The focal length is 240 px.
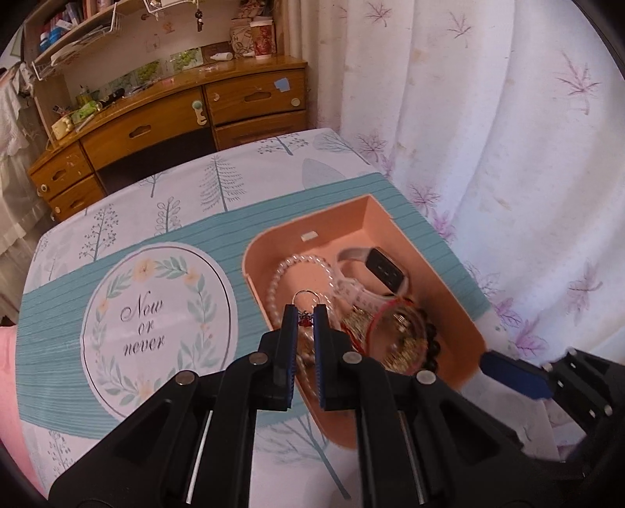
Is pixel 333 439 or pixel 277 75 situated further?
pixel 277 75

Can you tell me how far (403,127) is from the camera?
386 millimetres

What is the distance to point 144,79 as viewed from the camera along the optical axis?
0.797 m

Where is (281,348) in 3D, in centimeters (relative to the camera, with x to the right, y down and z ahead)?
(-1.0, 4.0, 8.8)

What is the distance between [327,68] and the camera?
0.558 metres

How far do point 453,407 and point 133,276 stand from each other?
0.977ft

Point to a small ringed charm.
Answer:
[306,315]

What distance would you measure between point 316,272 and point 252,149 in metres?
0.259

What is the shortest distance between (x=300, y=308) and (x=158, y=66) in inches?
53.04

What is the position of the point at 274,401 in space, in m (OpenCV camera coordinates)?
(-0.011, 0.052, 0.067)

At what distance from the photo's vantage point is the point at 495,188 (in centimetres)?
23.6

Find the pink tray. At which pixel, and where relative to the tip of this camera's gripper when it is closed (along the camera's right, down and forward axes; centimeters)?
[461, 313], offset (11.6, 1.6, 1.7)

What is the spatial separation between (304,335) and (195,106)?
30.41 inches

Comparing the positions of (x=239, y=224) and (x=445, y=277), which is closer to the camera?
(x=445, y=277)

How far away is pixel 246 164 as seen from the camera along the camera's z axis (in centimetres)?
34.4

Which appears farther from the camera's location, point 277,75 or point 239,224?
point 277,75

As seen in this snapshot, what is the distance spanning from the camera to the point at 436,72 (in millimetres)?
262

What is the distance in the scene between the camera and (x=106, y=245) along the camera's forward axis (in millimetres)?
251

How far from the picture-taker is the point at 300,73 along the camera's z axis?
2.151 ft
